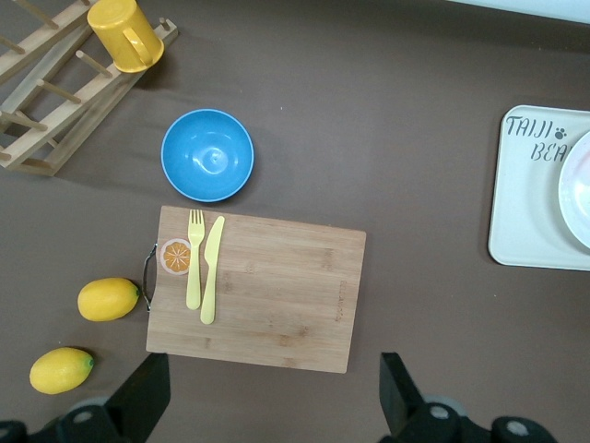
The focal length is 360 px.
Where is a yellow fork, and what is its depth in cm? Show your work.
Location: (195, 219)
Endpoints: (194, 309), (196, 210)
Apparent span = √((196 − 194)² + (309 − 210)²) = 99 px
Physical span ≈ 15.9 cm
Distance = focal length × physical span / apparent span = 360 × 15.9 / 99 = 57.8 cm
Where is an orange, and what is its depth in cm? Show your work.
Location: (175, 253)
Endpoints: (175, 238), (175, 274)
Apparent span = 274 − 238 = 36 px
Physical span ≈ 5.7 cm
Distance = focal length × physical span / apparent span = 360 × 5.7 / 36 = 57.0 cm
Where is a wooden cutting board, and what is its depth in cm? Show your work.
Location: (289, 274)
Endpoints: (157, 278), (356, 303)
Apparent span = √((356 − 157)² + (303 − 278)²) = 201 px
Physical span ≈ 32.4 cm
Distance = focal length × physical span / apparent span = 360 × 32.4 / 201 = 58.0 cm
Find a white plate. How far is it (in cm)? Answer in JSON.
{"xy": [574, 179], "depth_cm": 59.9}
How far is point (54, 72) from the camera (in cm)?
54.4
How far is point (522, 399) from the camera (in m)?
0.62
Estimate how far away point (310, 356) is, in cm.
58.7
